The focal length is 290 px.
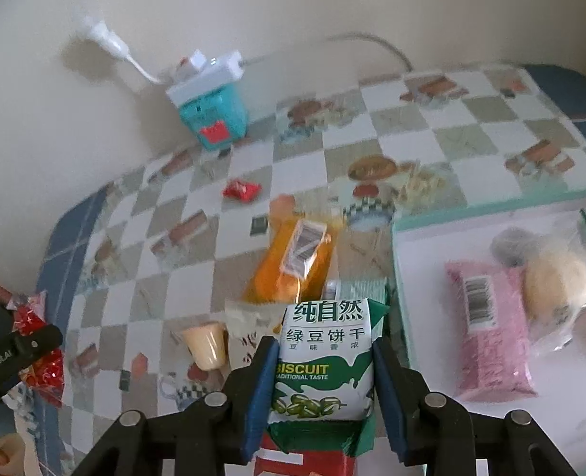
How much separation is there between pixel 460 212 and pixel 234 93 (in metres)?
0.358

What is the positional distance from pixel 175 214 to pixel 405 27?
0.436 metres

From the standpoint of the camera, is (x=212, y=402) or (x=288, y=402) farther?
(x=288, y=402)

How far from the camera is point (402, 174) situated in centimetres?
28.7

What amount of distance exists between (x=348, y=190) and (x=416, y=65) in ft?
0.939

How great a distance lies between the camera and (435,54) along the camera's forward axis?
365 mm

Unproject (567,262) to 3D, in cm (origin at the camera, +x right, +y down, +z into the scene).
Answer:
(19.3, 1.2, 14.0)

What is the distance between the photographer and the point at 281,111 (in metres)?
0.433

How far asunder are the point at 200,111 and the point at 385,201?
0.278 metres

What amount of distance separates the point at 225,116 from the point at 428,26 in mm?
336

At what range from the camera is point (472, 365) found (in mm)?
148

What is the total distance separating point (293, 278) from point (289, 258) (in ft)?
0.054

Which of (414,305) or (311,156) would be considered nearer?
(414,305)

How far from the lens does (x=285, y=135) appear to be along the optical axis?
1.287 ft

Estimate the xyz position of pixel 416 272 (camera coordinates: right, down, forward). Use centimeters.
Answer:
(10.1, 2.7, 22.4)

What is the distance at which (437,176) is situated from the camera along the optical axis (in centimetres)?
27.0

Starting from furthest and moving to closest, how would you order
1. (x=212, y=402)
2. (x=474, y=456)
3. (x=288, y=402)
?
(x=288, y=402) → (x=212, y=402) → (x=474, y=456)

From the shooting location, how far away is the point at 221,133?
0.413 metres

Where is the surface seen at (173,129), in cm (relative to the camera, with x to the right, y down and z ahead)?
(-21.9, -19.8, 47.7)

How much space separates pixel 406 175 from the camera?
0.284 meters

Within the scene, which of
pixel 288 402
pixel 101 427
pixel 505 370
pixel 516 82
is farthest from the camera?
pixel 516 82

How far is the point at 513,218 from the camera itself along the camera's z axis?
20.9 centimetres

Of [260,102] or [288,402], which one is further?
[260,102]
